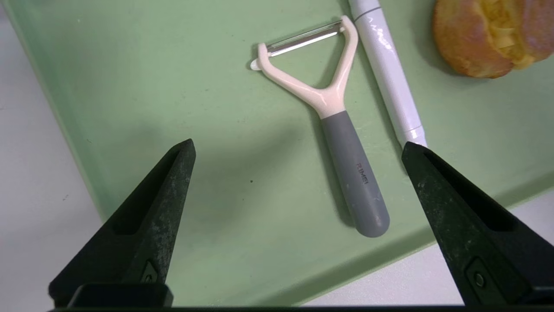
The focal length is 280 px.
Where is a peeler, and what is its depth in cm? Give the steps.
Location: (323, 99)
Edge pixels: (298, 34), (364, 235)
Size in the image = √((364 − 298)² + (235 − 34)²) = 212 px
Real size ≈ 13.8 cm
Distance from the camera = focal length × real size / size in the image = 280 × 13.8 / 212 = 18.2 cm
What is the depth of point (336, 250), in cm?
19.7
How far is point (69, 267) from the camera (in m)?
0.065
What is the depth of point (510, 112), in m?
0.210
